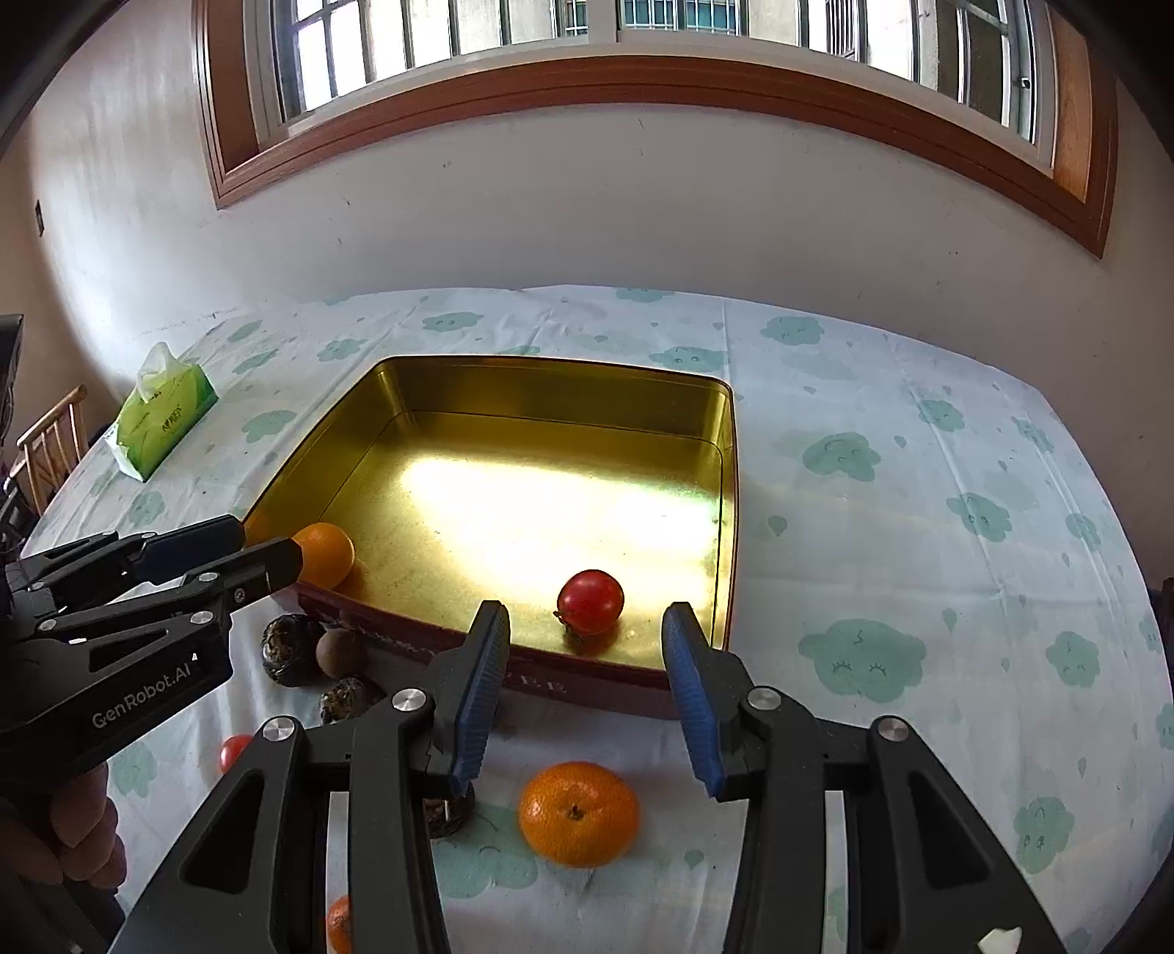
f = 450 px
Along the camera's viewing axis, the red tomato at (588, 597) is 19cm out.
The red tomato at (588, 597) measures 3cm across.
